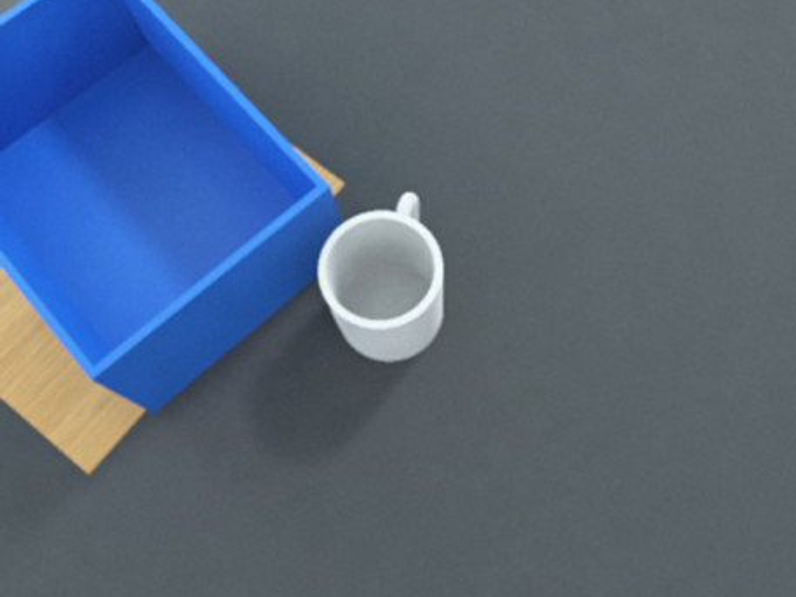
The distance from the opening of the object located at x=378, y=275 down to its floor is 92 mm.
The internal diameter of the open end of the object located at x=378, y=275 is 74 mm.
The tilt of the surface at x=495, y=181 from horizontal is 0 deg.
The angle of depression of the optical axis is 73 deg.
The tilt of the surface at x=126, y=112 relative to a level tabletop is 0 deg.
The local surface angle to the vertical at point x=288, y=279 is 0 deg.
